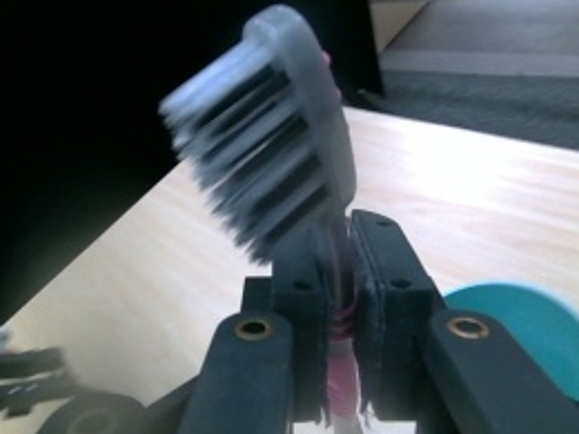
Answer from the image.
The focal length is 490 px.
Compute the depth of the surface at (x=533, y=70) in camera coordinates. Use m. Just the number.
1.44

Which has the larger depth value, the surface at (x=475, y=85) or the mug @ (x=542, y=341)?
surface at (x=475, y=85)

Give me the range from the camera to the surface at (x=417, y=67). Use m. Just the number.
1.69

